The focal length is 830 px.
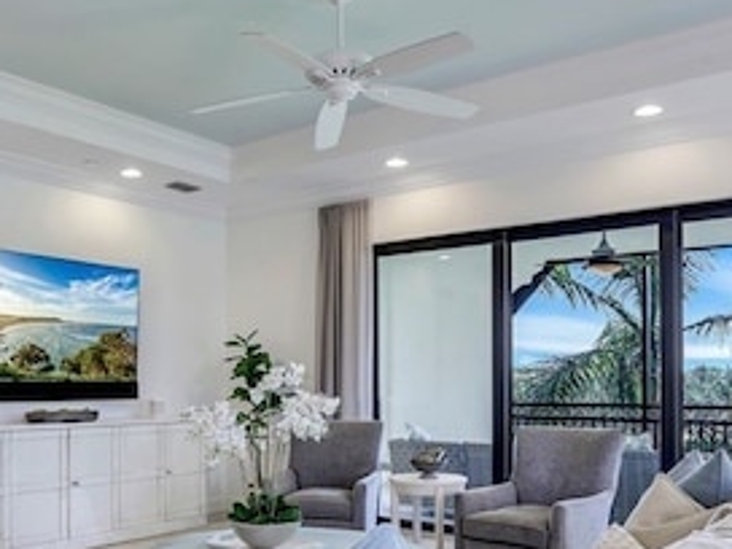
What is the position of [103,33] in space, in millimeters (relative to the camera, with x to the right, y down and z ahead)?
(-1301, -1163, 4171)

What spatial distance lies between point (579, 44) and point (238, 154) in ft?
8.48

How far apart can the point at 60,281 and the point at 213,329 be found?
61.6 inches

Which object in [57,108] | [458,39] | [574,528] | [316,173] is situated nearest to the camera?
[458,39]

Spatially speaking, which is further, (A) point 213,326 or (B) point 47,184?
(A) point 213,326

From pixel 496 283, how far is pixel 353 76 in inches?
102

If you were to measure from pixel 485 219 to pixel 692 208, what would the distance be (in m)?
1.34

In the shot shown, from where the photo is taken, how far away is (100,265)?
5952 millimetres

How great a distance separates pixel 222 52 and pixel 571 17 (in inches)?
68.1

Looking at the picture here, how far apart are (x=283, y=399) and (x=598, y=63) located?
263cm

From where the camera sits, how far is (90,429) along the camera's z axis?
537cm

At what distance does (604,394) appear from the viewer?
18.2 feet

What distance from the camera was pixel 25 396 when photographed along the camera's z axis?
5.34m

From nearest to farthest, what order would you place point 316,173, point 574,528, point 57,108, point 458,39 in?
point 458,39, point 574,528, point 57,108, point 316,173

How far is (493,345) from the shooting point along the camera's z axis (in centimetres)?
596

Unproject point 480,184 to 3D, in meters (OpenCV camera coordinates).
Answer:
(0.77, -0.60, 6.09)

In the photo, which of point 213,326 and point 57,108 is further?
point 213,326

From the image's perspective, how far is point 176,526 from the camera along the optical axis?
19.4 feet

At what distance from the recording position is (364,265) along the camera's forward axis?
6417 mm

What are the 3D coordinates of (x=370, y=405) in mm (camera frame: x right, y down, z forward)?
(18, 1004, 6258)

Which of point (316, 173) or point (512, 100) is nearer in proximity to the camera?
point (512, 100)

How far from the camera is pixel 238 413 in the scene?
353 cm

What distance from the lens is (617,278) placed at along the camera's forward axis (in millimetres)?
5590
